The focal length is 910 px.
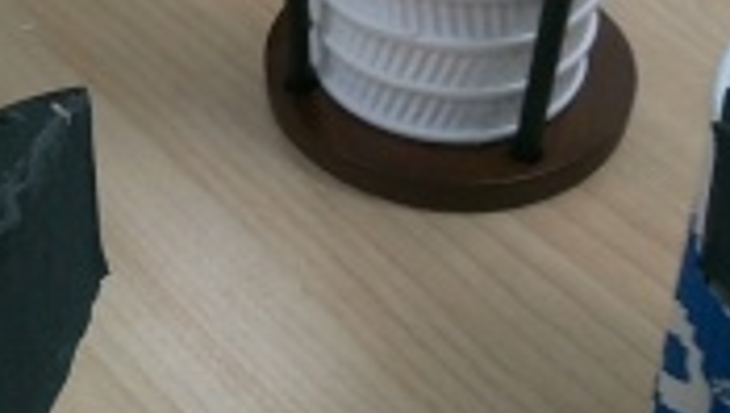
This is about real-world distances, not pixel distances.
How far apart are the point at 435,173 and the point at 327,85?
0.041m

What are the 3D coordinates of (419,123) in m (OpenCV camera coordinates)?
(0.014, -0.022, 0.233)

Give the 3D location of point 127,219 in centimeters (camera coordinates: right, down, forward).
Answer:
(-6.2, 0.3, 23.4)

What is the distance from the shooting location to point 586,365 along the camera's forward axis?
209 millimetres

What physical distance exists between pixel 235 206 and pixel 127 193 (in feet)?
0.097

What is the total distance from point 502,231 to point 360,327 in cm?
4.6

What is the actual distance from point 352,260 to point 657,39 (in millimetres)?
132

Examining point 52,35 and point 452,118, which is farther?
point 52,35

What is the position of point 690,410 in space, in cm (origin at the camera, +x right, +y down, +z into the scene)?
(5.4, 3.3, 15.9)

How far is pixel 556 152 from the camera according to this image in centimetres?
23.7

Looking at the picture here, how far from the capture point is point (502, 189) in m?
0.232

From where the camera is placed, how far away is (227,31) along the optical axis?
28.8 cm

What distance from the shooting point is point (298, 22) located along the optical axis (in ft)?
0.770

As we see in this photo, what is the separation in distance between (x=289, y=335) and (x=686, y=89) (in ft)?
0.472

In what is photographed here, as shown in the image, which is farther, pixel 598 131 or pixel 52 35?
pixel 52 35

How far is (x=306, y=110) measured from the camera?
0.811ft

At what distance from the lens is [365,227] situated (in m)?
0.234

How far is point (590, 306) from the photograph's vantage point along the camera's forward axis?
219 mm

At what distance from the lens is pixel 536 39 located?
21.0 centimetres
